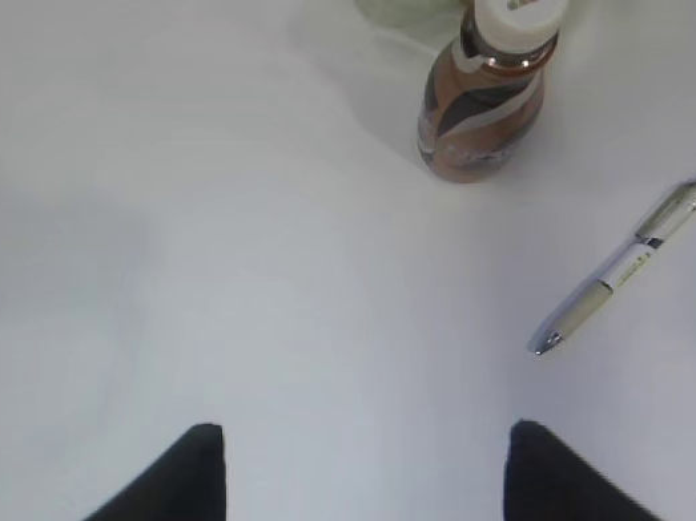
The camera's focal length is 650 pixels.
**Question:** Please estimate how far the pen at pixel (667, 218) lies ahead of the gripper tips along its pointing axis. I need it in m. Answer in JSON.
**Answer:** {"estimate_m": 0.266}

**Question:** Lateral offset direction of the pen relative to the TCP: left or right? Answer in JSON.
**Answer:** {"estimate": "right"}

